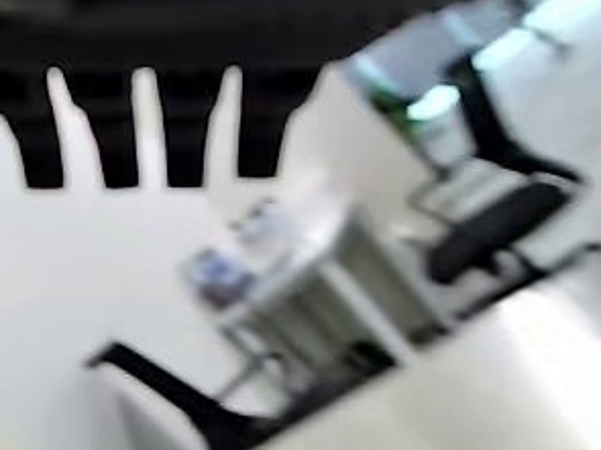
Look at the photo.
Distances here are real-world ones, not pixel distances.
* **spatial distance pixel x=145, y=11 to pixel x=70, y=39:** 1.8 cm
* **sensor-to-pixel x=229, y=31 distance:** 7.7 cm
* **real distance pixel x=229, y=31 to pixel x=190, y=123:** 6.5 cm
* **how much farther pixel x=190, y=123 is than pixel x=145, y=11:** 8.1 cm
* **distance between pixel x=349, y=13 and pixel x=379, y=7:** 0.5 cm
